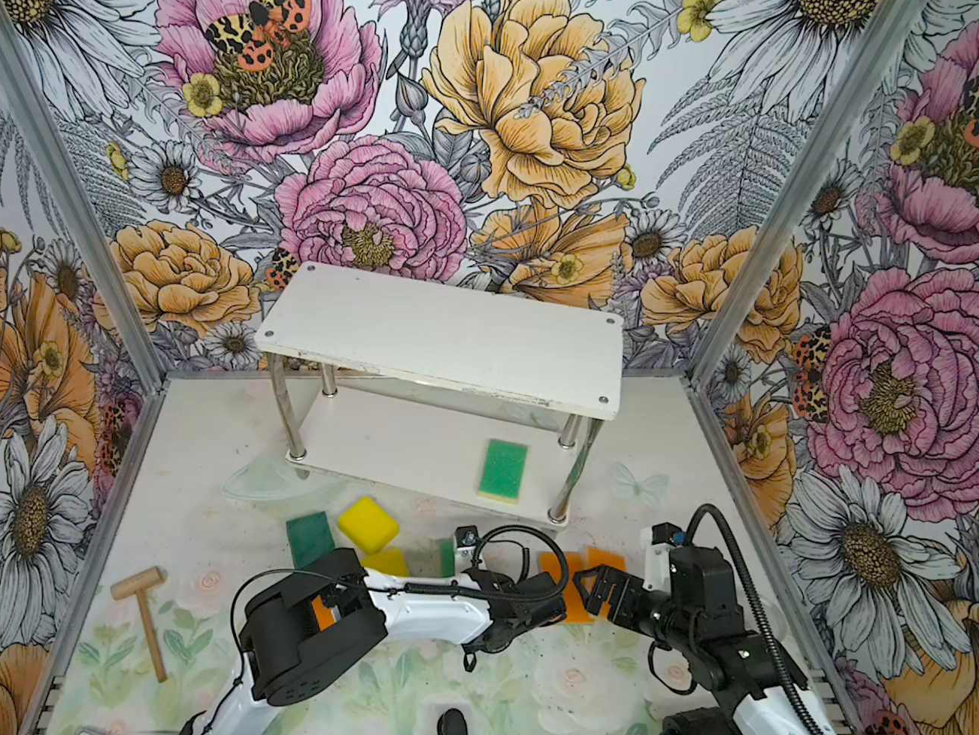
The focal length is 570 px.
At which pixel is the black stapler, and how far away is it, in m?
(453, 727), 0.764 m
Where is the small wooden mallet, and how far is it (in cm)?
(124, 586), 91.0 cm
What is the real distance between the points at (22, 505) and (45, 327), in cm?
28.1
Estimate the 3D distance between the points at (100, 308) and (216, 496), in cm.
42.3
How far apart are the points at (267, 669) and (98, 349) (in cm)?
81.9
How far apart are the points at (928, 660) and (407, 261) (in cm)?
97.1
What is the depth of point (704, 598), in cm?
61.8
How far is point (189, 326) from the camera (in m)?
1.20
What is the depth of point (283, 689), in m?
0.49
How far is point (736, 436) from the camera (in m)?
1.16
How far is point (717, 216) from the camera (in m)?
1.02
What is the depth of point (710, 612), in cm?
61.7
